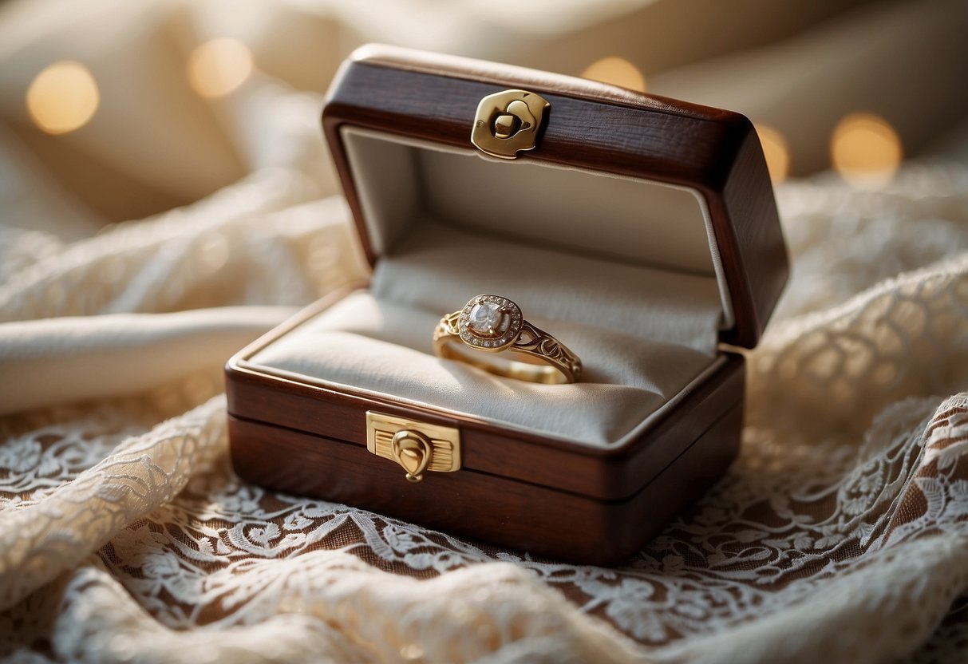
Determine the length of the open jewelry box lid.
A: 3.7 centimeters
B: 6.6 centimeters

B: 6.6 centimeters

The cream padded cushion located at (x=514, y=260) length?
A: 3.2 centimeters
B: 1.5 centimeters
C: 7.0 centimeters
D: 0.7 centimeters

C: 7.0 centimeters

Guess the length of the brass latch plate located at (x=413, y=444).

1.3 centimeters

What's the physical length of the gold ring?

2.1 centimeters

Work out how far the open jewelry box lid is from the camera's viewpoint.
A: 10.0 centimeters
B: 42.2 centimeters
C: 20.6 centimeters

C: 20.6 centimeters

